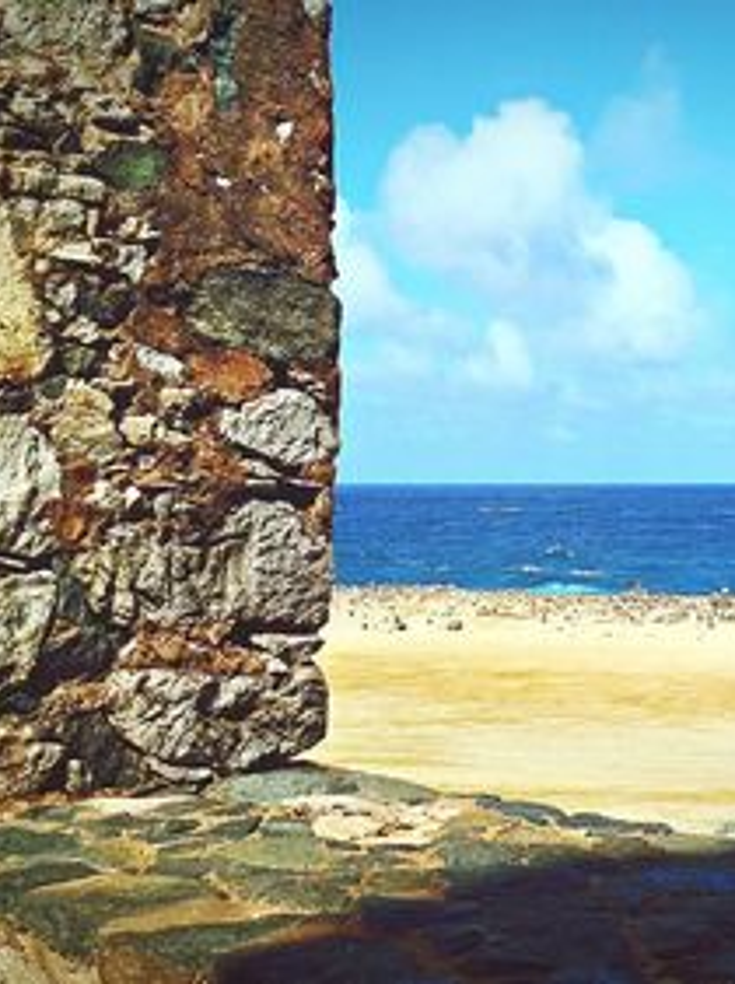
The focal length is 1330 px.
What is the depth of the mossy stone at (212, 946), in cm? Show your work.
Endpoints: (105, 948), (298, 922)
Real size ~ 38.9 cm
Size in the image = sqrt((298 - 105)**2 + (948 - 922)**2) = 195 px
Distance = focal length * real size / size in the image = 1330 * 38.9 / 195 = 265.3 cm
